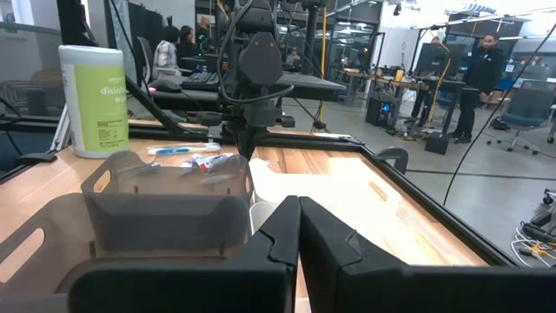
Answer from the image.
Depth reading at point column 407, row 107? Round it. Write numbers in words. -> four hundred fifty-two centimetres
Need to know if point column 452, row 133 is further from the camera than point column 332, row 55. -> no
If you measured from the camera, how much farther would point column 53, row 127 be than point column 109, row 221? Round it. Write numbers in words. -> thirty-five centimetres
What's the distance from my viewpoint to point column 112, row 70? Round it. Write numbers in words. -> fifty-three centimetres
